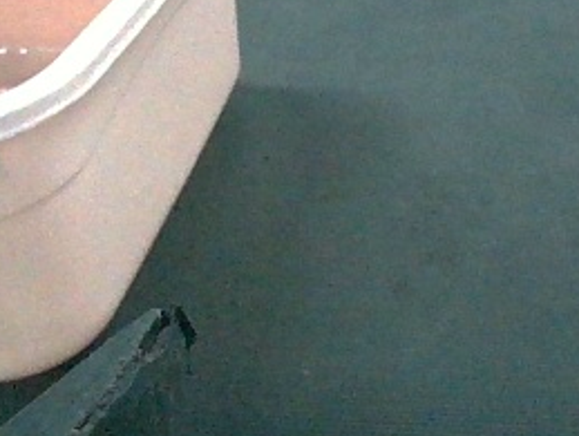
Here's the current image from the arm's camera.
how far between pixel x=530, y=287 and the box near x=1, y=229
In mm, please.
232 millimeters
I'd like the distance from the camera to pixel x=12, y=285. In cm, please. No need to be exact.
36 centimeters
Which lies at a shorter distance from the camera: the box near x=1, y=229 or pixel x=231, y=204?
The box near x=1, y=229
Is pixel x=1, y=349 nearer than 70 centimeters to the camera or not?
Yes
